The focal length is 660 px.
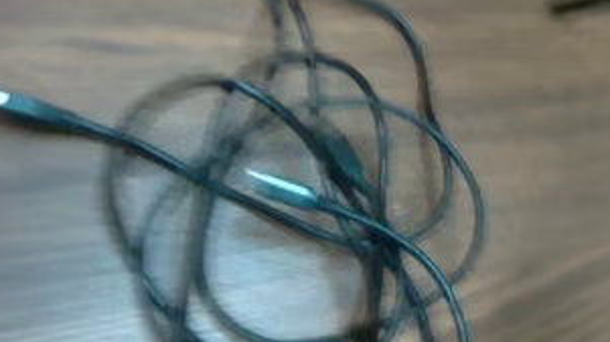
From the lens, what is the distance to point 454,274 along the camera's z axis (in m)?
0.336

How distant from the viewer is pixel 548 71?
41.0 centimetres

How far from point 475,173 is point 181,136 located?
159 millimetres

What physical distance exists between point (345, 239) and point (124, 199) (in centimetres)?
10.4

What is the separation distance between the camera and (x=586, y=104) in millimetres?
407

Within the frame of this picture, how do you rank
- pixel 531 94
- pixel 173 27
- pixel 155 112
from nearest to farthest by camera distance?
1. pixel 155 112
2. pixel 173 27
3. pixel 531 94

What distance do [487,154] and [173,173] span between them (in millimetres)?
173

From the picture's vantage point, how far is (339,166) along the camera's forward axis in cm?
34.5

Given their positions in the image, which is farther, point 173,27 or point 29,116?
point 173,27

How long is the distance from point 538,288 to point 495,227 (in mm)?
41

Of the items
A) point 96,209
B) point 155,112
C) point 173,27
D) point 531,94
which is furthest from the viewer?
point 531,94

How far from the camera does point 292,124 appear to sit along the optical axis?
1.140ft

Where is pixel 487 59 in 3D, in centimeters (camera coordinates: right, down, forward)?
(11.3, -6.9, 40.0)

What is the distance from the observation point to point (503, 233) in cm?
35.3

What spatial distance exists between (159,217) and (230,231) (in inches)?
1.26

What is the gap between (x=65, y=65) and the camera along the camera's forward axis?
1.093 ft

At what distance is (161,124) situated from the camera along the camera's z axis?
332 millimetres

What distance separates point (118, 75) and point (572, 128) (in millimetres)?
262

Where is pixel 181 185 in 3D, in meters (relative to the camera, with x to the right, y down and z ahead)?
(-0.056, 0.007, 0.322)

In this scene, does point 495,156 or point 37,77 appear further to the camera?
point 495,156

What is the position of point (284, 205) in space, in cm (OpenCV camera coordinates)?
(-0.9, 1.7, 33.0)

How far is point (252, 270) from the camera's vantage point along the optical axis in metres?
0.313
